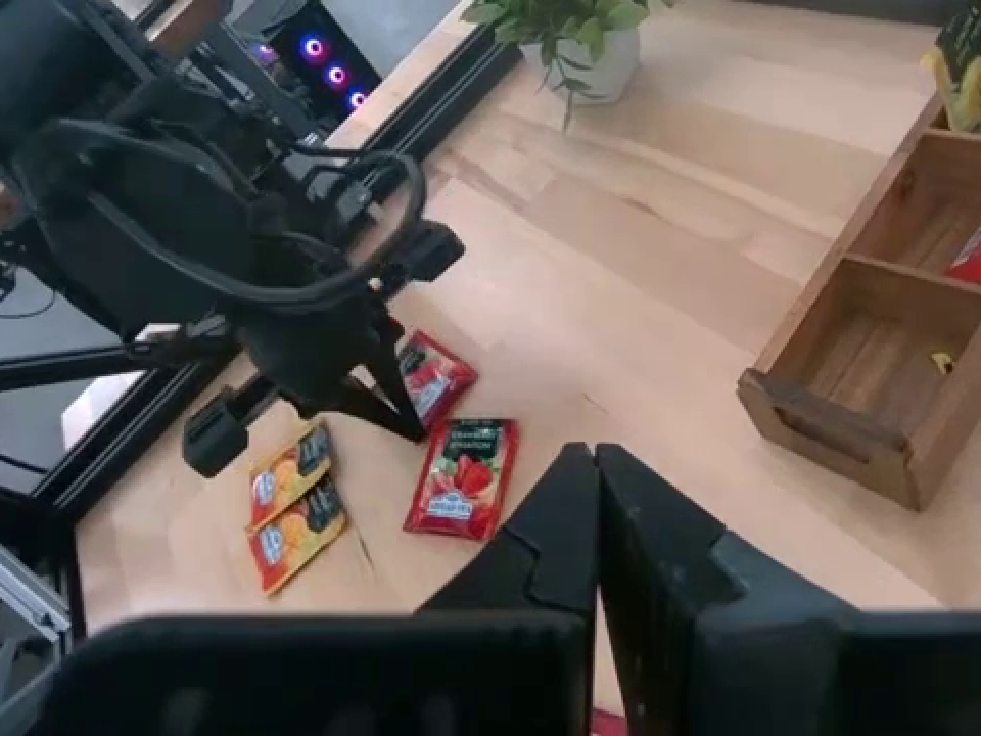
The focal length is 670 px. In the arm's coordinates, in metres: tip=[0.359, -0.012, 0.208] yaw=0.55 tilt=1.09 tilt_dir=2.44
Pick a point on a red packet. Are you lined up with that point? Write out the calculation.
Red packet: pixel (473, 442)
Going straight down, the gripper lands at: (852, 696)
Offset right in the image: about -0.181 m
Offset up in the image: about 0.159 m
Image right, in the arm's axes = (cos(yaw), sin(yaw)) = (cos(0.55), sin(0.55)) = (0.853, 0.523)
Image up, in the arm's axes = (-sin(yaw), cos(yaw)) = (-0.523, 0.853)
Move = offset right * image right + offset up * image up = -0.181 * (0.853, 0.523) + 0.159 * (-0.523, 0.853) = (-0.238, 0.041) m
Target = tip + move = (0.359, -0.012) + (-0.238, 0.041) = (0.121, 0.029) m
Distance to move = sqrt((-0.238)^2 + 0.041^2) = 0.242 m
Lined up (within 0.02 m)? 0.242 >= 0.02, so no
